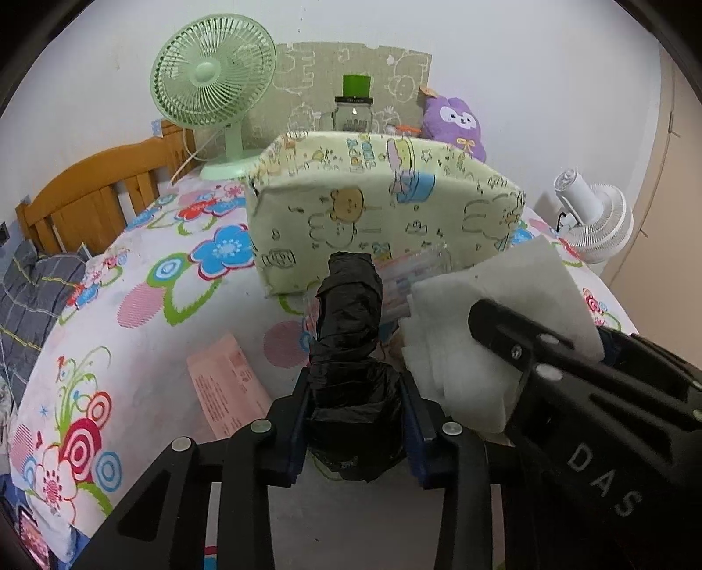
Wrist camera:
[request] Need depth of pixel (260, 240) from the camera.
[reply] Approximately 16.3 centimeters.
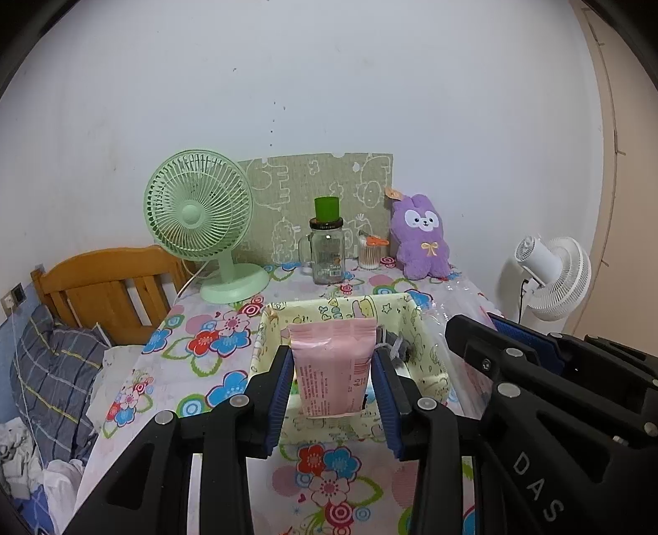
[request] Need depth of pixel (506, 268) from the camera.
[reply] Approximately 76.5 centimeters.
